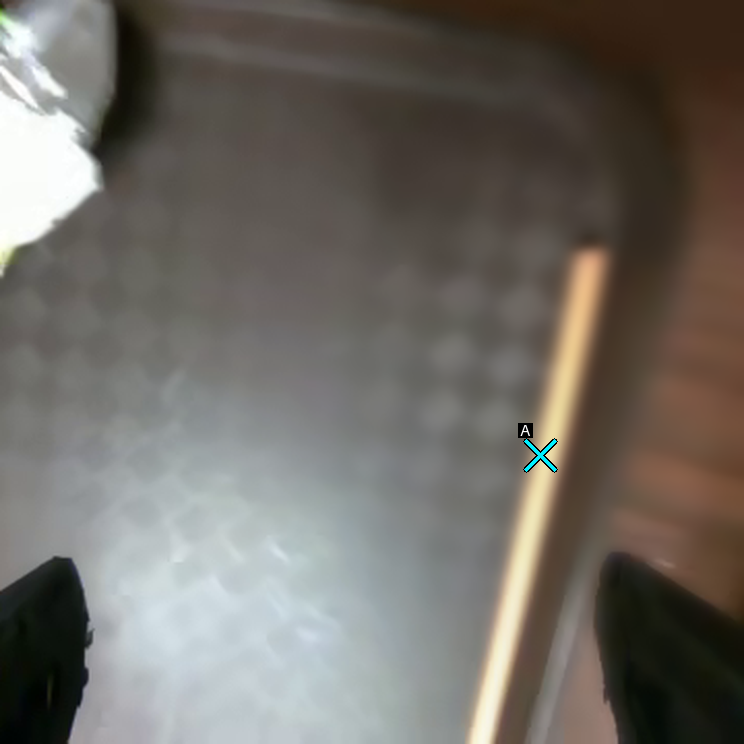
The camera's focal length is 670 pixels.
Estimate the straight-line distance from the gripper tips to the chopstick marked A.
0.132 metres
